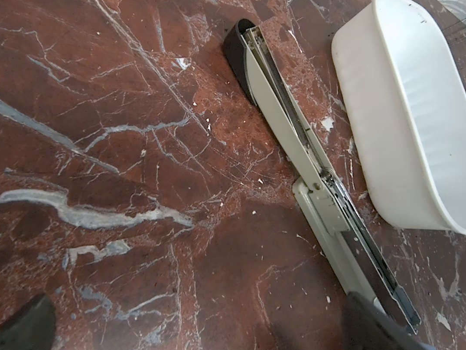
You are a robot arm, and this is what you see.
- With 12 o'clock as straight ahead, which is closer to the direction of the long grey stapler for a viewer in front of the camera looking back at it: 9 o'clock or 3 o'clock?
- 9 o'clock
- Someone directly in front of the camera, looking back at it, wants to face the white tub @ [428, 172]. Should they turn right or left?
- left
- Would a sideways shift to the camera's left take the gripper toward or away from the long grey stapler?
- away from
